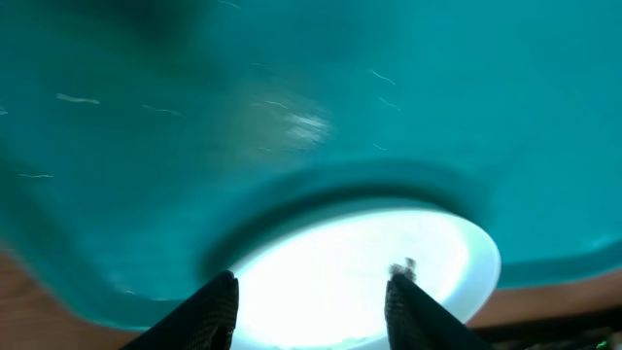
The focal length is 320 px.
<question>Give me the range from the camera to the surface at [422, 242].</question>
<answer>roughly 0.190m</answer>
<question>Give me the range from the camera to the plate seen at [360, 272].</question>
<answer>roughly 0.201m</answer>
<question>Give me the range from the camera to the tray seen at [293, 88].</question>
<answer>roughly 0.114m</answer>
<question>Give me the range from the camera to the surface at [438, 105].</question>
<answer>roughly 0.129m</answer>
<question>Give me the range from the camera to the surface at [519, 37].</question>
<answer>roughly 0.114m</answer>
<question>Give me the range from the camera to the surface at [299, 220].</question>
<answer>roughly 0.166m</answer>
